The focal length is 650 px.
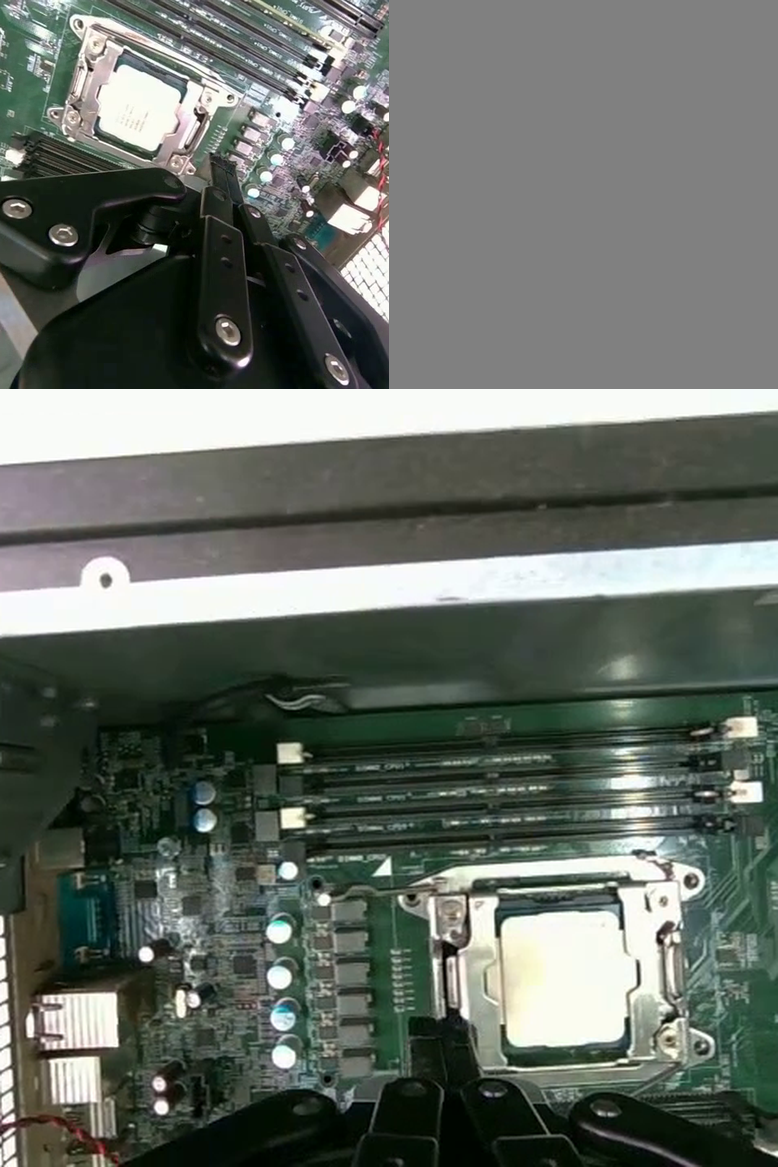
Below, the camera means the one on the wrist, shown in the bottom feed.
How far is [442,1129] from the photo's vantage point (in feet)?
0.36

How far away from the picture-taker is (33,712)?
0.492 feet

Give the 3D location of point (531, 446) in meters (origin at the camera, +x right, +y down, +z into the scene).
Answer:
(0.015, -0.036, 0.069)

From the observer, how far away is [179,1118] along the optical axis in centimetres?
21.0

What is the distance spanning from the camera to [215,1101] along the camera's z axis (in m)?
0.21

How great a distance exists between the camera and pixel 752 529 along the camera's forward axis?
0.07 metres

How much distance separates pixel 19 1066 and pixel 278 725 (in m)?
0.13

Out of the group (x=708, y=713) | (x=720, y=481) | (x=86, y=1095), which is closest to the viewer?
(x=720, y=481)

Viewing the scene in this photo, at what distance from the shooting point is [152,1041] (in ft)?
0.71

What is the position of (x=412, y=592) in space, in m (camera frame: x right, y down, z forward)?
(0.003, -0.020, 0.070)

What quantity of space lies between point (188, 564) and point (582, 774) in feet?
0.56

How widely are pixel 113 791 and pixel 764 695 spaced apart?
0.735 ft

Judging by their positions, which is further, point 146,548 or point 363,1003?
point 363,1003

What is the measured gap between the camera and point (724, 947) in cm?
21.4

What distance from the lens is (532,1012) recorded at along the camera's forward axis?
0.679ft

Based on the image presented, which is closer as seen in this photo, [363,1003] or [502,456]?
[502,456]

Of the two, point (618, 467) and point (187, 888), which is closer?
point (618, 467)

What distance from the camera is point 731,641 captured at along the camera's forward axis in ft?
0.51

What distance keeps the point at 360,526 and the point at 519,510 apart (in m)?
0.02

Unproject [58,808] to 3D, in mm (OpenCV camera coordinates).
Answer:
(-87, 8, 168)

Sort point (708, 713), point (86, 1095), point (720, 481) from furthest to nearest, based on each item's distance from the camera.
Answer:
point (708, 713)
point (86, 1095)
point (720, 481)

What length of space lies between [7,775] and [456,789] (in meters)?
0.13

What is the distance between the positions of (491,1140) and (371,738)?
0.14 m
